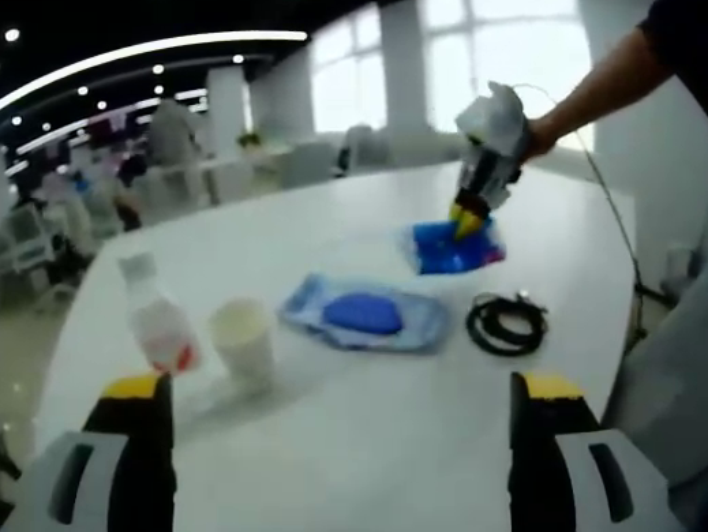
distance camera the white round table at column 340, row 442
Tell me briefly. -> 22.4 cm or so.
Would pixel column 257, row 187 be more than 200 cm from the camera in this shot? Answer yes or no. -> Yes
Report the depth value at the paper cup at column 242, row 338. Tell me briefly. -> It's 24.0 cm away.
Can you tell how far pixel column 303, row 154 is from the camera? Tell me briefly. -> 167.4 cm from the camera.
